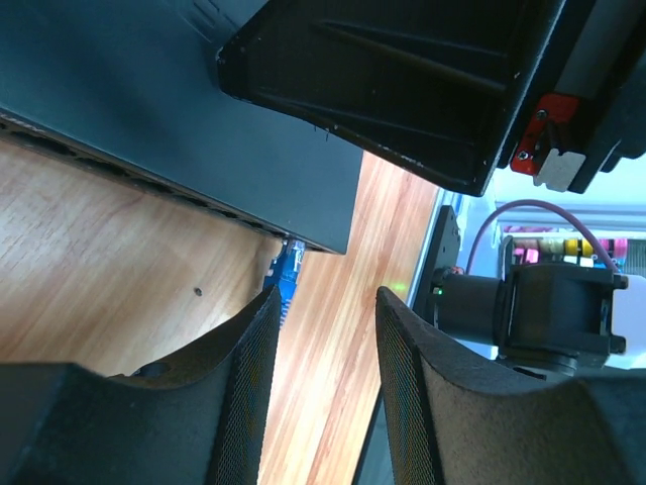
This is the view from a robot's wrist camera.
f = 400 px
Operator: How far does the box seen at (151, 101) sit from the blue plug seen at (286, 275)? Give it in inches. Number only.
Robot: 3.6
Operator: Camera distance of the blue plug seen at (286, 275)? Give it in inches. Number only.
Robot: 6.7
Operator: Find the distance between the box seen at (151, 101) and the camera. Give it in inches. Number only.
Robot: 4.0
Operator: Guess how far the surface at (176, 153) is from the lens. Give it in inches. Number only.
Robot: 4.3
